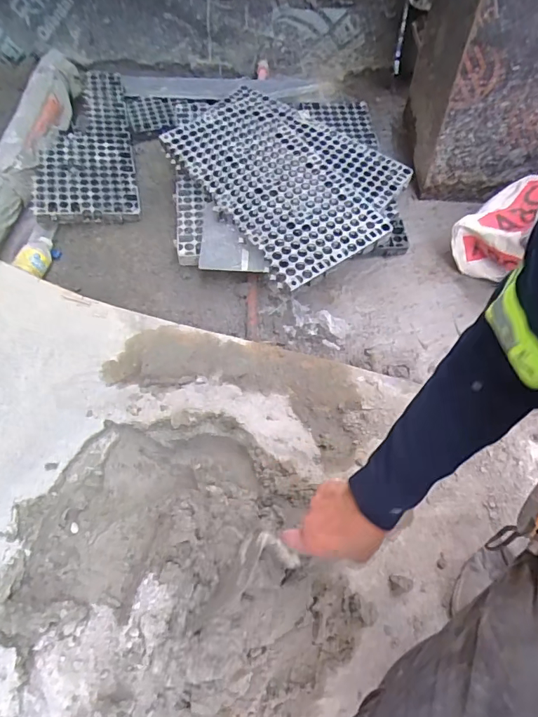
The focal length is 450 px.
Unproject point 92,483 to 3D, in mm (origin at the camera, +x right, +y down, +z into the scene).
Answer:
(-271, 192, 690)

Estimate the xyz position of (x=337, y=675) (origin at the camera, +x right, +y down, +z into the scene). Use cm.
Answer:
(9.1, 41.8, 59.5)

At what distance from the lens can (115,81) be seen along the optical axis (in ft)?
4.17

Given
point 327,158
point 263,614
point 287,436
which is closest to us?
point 263,614

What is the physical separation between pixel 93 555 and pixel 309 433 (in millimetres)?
375

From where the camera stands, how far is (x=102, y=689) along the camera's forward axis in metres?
0.58

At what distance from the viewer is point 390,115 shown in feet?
4.24

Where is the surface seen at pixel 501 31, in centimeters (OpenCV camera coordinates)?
(41.4, -58.2, 80.0)

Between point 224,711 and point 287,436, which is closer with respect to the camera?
point 224,711

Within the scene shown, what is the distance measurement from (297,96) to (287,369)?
2.775 feet

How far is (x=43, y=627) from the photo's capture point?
0.59 metres

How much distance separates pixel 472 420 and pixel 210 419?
43.7 cm

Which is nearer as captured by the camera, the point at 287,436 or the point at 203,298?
the point at 287,436

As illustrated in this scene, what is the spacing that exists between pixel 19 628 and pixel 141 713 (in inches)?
7.45

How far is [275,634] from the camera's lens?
1.976 feet

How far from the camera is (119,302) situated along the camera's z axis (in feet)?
3.13

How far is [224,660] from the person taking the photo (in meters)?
0.54

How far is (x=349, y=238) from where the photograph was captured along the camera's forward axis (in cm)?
91.8

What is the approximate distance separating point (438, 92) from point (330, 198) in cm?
37.1

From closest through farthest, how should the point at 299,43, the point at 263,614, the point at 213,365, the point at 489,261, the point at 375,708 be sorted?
the point at 375,708 → the point at 263,614 → the point at 213,365 → the point at 489,261 → the point at 299,43

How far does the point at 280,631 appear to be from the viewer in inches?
23.79

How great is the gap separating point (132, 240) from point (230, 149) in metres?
0.30
